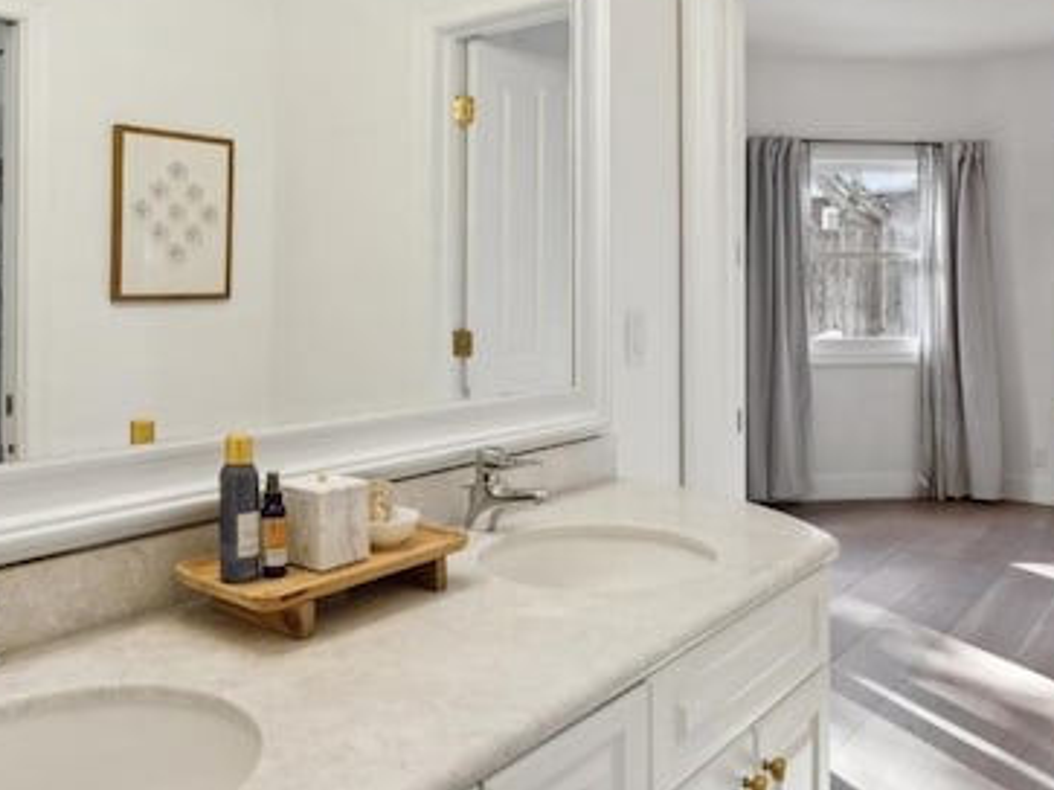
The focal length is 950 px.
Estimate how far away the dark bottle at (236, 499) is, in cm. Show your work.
Opposite edges: (239, 433), (239, 583)
Physical size ≈ 17.6 cm
Apparent size = 583 - 433 = 150 px
Distance from the camera = focal length · physical size / apparent size = 950 · 17.6 / 150 = 111.5 cm
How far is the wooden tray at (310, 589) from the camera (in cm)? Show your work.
Opposite edges: (177, 582), (469, 542)
Physical size ≈ 33.8 cm
Apparent size = √((469 - 177)² + (582 - 542)²) = 295 px
Distance from the camera = focal length · physical size / apparent size = 950 · 33.8 / 295 = 108.8 cm
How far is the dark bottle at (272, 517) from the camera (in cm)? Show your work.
Opposite edges: (274, 471), (274, 577)
Physical size ≈ 12.6 cm
Apparent size = 577 - 471 = 106 px
Distance from the camera = focal length · physical size / apparent size = 950 · 12.6 / 106 = 112.9 cm
